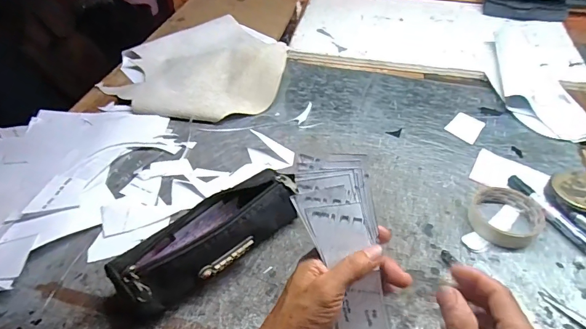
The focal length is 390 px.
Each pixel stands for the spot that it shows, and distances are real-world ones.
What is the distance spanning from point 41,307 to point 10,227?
11.7 cm

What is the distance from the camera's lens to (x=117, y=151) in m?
0.582

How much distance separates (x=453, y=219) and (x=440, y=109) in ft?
0.844

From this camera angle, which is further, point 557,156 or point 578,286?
point 557,156

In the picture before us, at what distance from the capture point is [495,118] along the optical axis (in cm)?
67.9

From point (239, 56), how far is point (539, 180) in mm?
540

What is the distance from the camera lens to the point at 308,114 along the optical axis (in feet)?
2.226

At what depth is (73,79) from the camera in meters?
1.570

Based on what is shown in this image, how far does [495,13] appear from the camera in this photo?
913 mm

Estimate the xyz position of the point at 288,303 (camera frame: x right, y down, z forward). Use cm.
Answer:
(-0.4, 11.1, 31.0)

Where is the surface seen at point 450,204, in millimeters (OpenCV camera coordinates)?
(216, 54, 529)

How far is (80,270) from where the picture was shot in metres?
0.444

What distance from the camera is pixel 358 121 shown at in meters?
0.659

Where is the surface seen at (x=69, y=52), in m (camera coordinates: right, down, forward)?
(-0.942, -0.471, 1.631)

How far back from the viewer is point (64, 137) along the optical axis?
60.4 centimetres

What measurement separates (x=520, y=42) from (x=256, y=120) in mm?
570

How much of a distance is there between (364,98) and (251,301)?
0.433 metres

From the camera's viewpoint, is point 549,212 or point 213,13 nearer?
point 549,212

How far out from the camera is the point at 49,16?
5.072 feet

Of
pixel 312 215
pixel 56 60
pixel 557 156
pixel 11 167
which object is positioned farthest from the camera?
pixel 56 60

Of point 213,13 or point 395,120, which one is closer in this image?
point 395,120

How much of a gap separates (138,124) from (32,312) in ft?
1.046

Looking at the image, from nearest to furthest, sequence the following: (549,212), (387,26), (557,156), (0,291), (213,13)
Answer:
(0,291), (549,212), (557,156), (387,26), (213,13)
